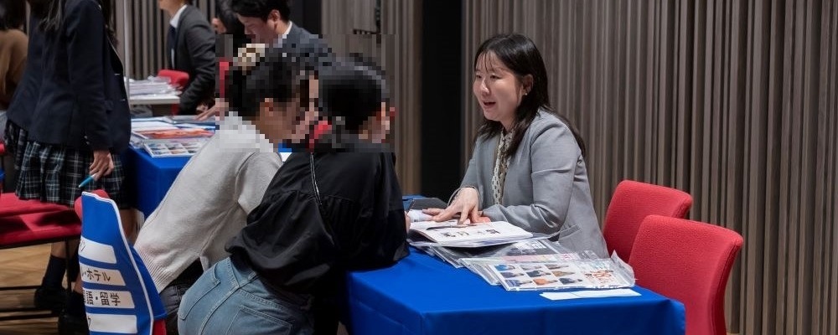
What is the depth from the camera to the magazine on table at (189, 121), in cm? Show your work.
Opposite edges: (162, 120), (218, 122)
Actual size across the line of sight ≈ 25.8 cm
Size in the image = sqrt((218 - 162)^2 + (122 - 120)^2) = 56 px
Focal length ≈ 1110 px
Depth = focal length * actual size / size in the image = 1110 * 25.8 / 56 = 511.4 cm
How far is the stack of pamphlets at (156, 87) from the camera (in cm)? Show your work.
Opposite edges: (126, 90), (175, 88)
Actual size across the line of sight ≈ 27.7 cm
Size in the image = sqrt((175 - 126)^2 + (90 - 88)^2) = 49 px
Depth = focal length * actual size / size in the image = 1110 * 27.7 / 49 = 627.5 cm
